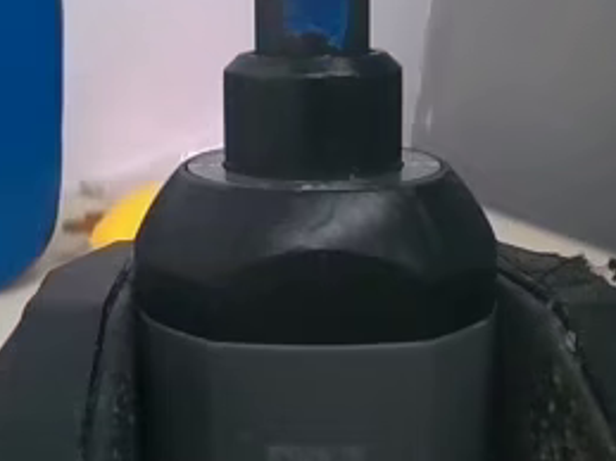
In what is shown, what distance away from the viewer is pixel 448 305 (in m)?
0.08

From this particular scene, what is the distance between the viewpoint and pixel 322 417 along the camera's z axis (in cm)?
7.5

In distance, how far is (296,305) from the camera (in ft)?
0.24

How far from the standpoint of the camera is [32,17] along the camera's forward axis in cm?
46.2

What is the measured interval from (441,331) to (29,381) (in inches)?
1.26

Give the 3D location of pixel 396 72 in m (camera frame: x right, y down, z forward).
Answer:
(0.008, -0.014, 0.081)

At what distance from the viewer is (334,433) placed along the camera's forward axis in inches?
2.97

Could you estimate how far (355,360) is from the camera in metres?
0.07

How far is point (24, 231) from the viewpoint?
49.9 cm

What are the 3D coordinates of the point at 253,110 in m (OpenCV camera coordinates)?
(-0.005, -0.010, 0.080)

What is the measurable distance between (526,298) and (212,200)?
27mm

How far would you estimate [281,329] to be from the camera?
2.91 inches

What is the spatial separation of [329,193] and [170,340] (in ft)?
0.06

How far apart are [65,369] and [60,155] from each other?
453 millimetres

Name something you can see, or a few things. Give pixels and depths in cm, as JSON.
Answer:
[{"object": "screwdriver", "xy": [315, 395], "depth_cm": 7.5}]
